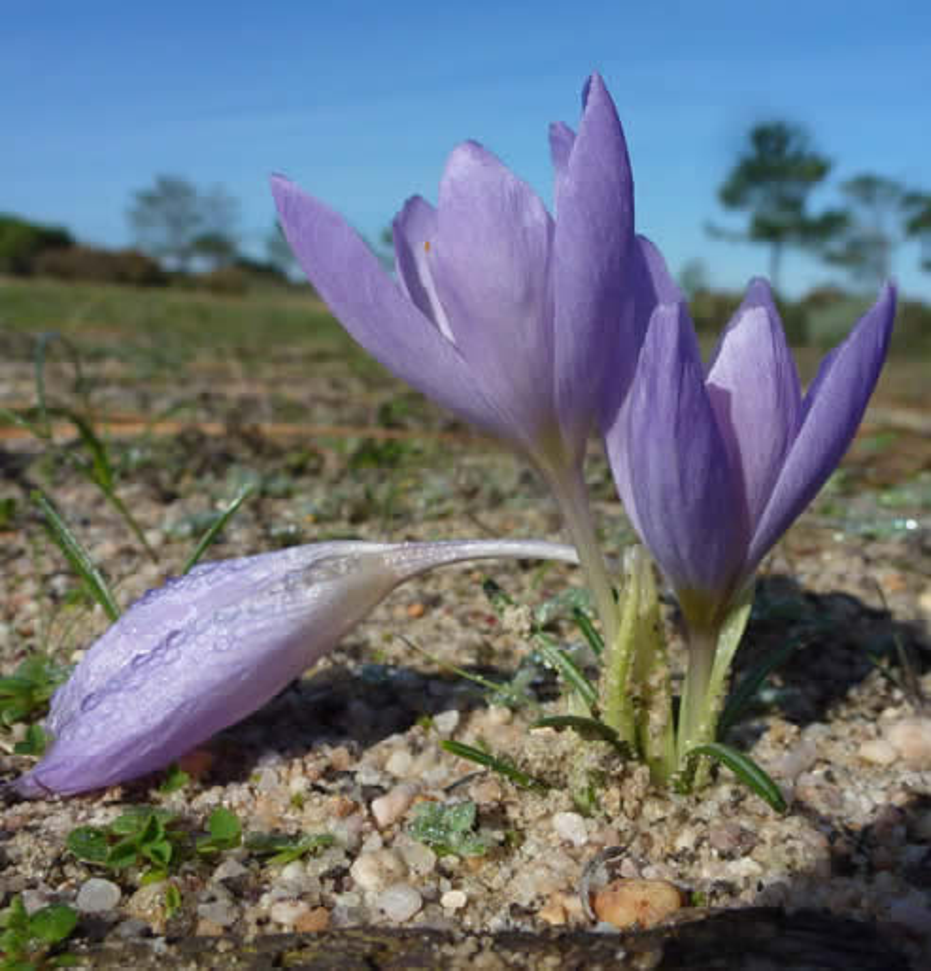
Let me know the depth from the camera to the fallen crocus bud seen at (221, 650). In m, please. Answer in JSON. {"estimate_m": 0.173}
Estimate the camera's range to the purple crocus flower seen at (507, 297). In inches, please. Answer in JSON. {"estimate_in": 6.3}
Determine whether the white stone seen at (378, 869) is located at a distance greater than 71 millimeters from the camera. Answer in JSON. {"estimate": true}
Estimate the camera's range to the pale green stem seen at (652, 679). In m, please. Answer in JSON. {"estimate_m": 0.175}
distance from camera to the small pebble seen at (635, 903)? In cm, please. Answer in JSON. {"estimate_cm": 16.1}
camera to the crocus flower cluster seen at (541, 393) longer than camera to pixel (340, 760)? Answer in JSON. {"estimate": false}
